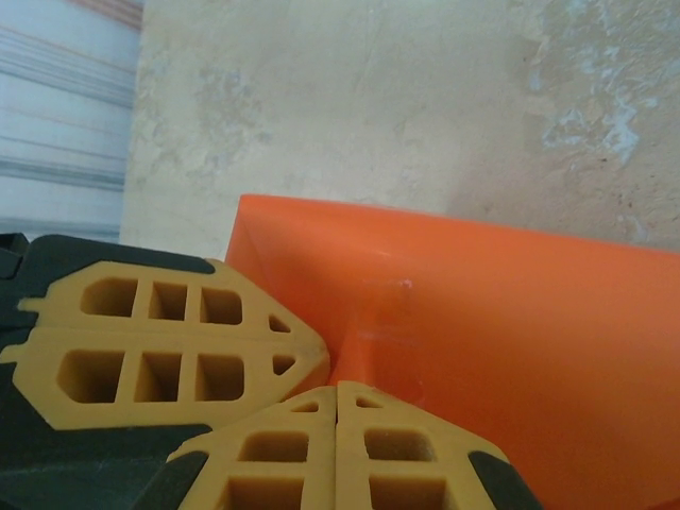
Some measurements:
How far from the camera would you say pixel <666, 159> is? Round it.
Depth: 18 centimeters.

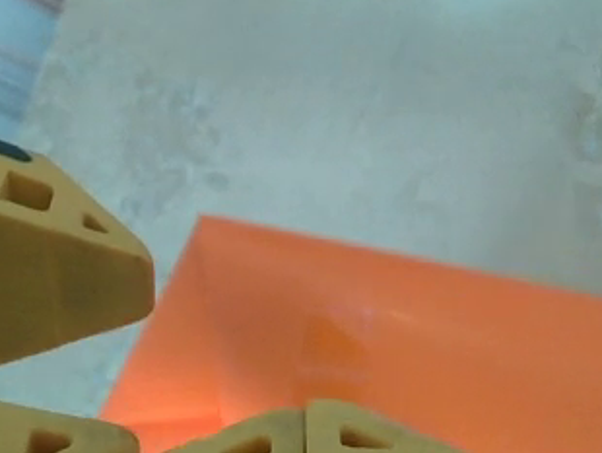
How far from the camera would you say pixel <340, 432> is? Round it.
Depth: 9 centimeters.

